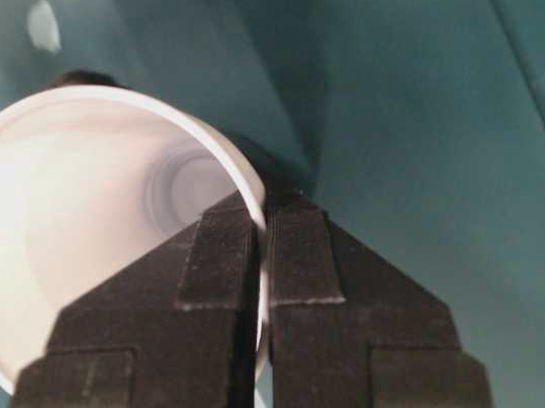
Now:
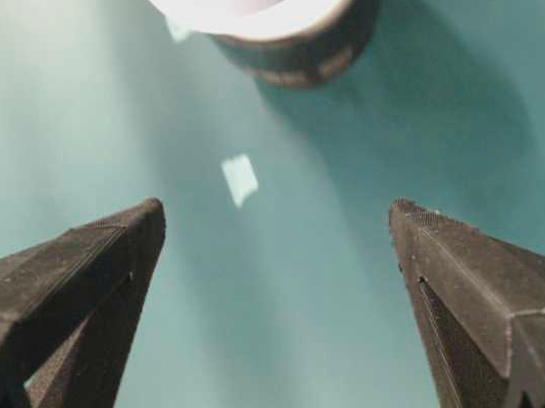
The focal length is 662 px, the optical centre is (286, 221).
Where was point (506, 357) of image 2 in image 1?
on the gripper
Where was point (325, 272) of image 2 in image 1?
out of view
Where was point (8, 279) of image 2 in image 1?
on the gripper
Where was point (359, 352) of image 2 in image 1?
out of view
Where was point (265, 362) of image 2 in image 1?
out of view
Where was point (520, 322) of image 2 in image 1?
on the gripper
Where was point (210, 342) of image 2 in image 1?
out of view
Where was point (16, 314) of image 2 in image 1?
on the gripper
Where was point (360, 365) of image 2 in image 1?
out of view
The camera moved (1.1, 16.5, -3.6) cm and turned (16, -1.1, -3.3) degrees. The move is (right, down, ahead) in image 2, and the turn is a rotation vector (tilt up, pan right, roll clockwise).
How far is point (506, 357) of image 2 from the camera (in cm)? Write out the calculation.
In image 1: it moves with the camera, so can't triangulate
Depth by eye ≈ 8.8 cm
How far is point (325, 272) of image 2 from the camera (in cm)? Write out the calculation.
In image 1: out of view, so can't triangulate
Depth by eye ≈ 28.1 cm
